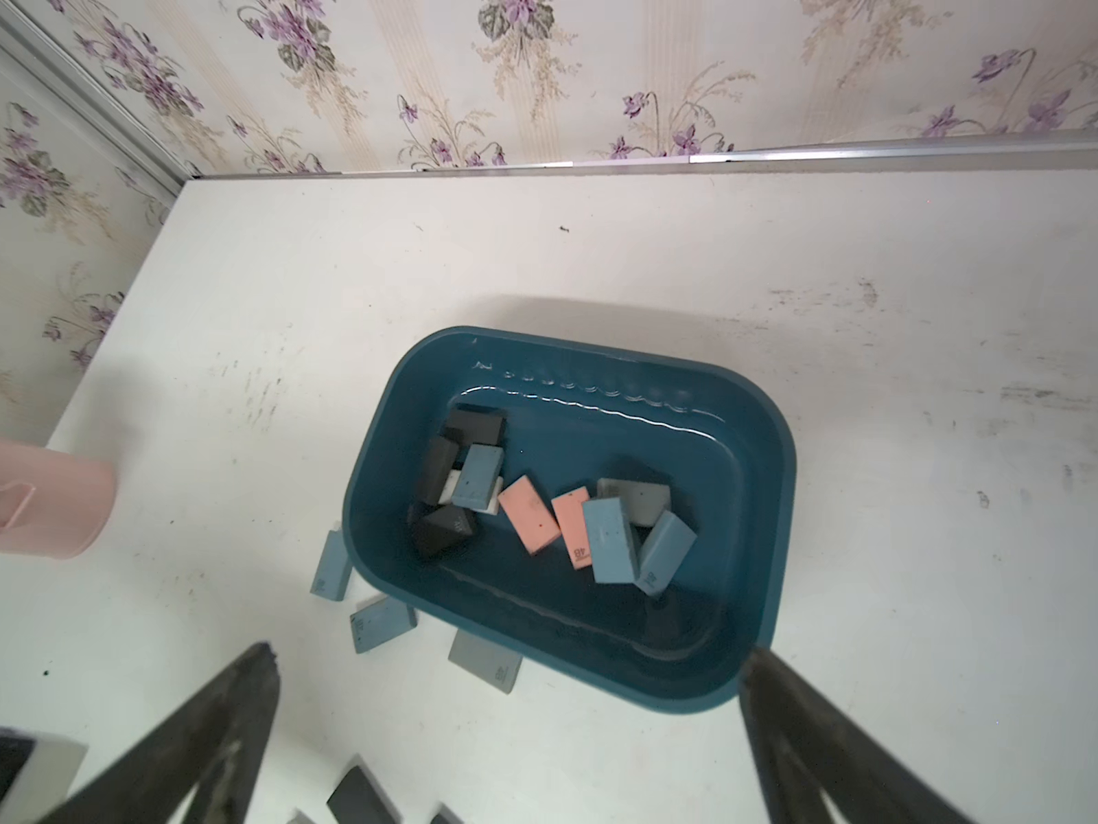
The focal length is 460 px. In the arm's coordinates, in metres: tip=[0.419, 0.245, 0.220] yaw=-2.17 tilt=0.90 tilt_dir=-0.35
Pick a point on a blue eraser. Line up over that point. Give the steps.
Blue eraser: pixel (611, 536)
Going straight down, the gripper lands at: (604, 640)
Error right in the picture ≈ 0.011 m
Error up in the picture ≈ 0.051 m
Picture right, in the arm's axes = (cos(yaw), sin(yaw)) = (cos(-2.17), sin(-2.17)) = (-0.564, -0.826)
Picture up, in the arm's axes = (-sin(yaw), cos(yaw)) = (0.826, -0.564)
Move = error right × picture right + error up × picture up = 0.011 × (-0.564, -0.826) + 0.051 × (0.826, -0.564) = (0.036, -0.038) m
Target = tip + move = (0.419, 0.245) + (0.036, -0.038) = (0.455, 0.207) m
Length of the move = √(0.036² + (-0.038)²) = 0.052 m
Lined up before the move (within 0.02 m)? 0.052 ≥ 0.02, so no
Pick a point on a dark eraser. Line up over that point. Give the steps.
Dark eraser: pixel (442, 450)
Going straight down, the gripper lands at: (604, 640)
Error right in the picture ≈ -0.104 m
Error up in the picture ≈ 0.113 m
Picture right, in the arm's axes = (cos(yaw), sin(yaw)) = (cos(-2.17), sin(-2.17)) = (-0.564, -0.826)
Picture up, in the arm's axes = (-sin(yaw), cos(yaw)) = (0.826, -0.564)
Move = error right × picture right + error up × picture up = -0.104 × (-0.564, -0.826) + 0.113 × (0.826, -0.564) = (0.152, 0.022) m
Target = tip + move = (0.419, 0.245) + (0.152, 0.022) = (0.571, 0.267) m
Length of the move = √(0.152² + 0.022²) = 0.154 m
Lined up before the move (within 0.02 m)? 0.154 ≥ 0.02, so no
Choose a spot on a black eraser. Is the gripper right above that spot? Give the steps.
Black eraser: pixel (478, 427)
Going straight down, the gripper lands at: (604, 640)
Error right in the picture ≈ -0.082 m
Error up in the picture ≈ 0.132 m
Picture right, in the arm's axes = (cos(yaw), sin(yaw)) = (cos(-2.17), sin(-2.17)) = (-0.564, -0.826)
Picture up, in the arm's axes = (-sin(yaw), cos(yaw)) = (0.826, -0.564)
Move = error right × picture right + error up × picture up = -0.082 × (-0.564, -0.826) + 0.132 × (0.826, -0.564) = (0.155, -0.007) m
Target = tip + move = (0.419, 0.245) + (0.155, -0.007) = (0.574, 0.238) m
Length of the move = √(0.155² + (-0.007)²) = 0.155 m
Lined up (within 0.02 m)? 0.155 ≥ 0.02, so no
